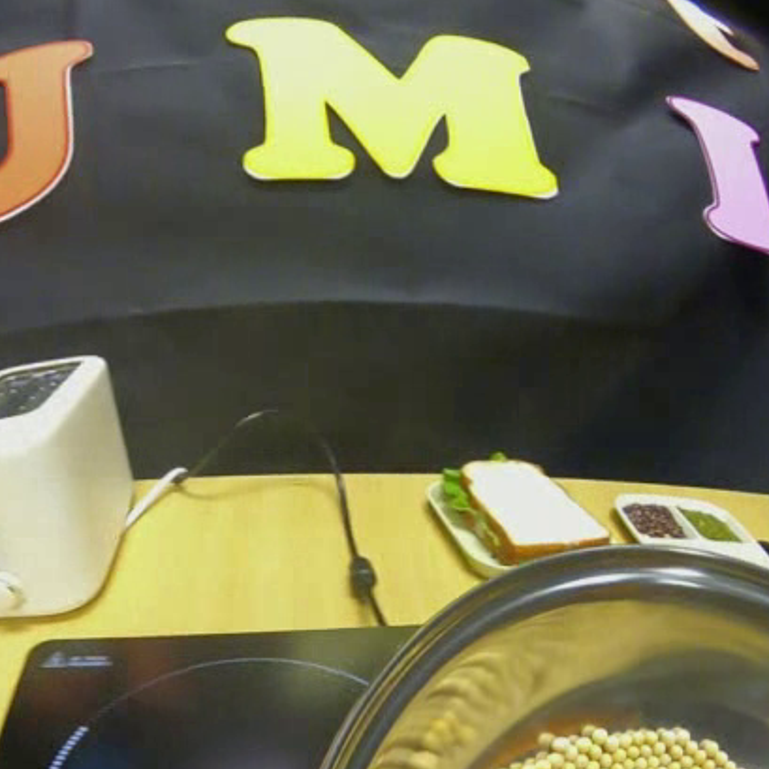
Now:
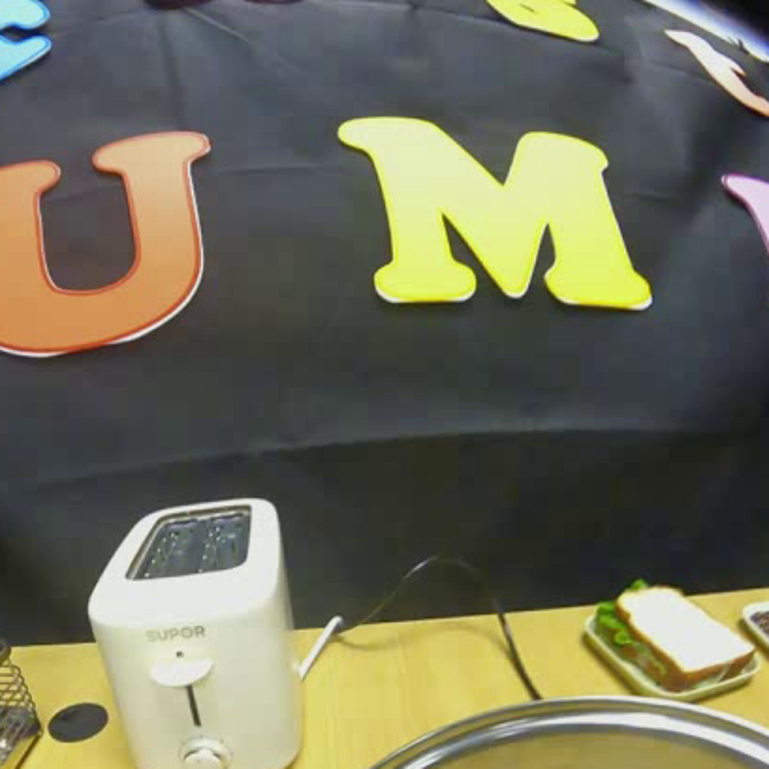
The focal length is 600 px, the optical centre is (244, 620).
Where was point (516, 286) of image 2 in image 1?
[399, 168]
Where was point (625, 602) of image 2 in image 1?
[470, 470]
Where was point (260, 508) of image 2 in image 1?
[89, 363]
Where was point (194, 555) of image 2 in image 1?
[14, 405]
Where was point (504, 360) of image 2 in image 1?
[381, 236]
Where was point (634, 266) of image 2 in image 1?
[542, 160]
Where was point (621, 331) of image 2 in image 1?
[518, 218]
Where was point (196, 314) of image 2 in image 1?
[63, 196]
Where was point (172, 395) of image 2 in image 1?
[36, 267]
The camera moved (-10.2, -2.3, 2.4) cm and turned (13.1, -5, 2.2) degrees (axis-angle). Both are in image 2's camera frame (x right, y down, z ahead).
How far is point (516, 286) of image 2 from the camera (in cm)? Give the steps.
Match in image 1: (399, 168)
Lens distortion: too large to triangulate
Estimated depth ≈ 46.3 cm
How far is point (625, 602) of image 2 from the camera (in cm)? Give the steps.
Match in image 1: (470, 470)
Lens distortion: too large to triangulate
Estimated depth ≈ 45.3 cm
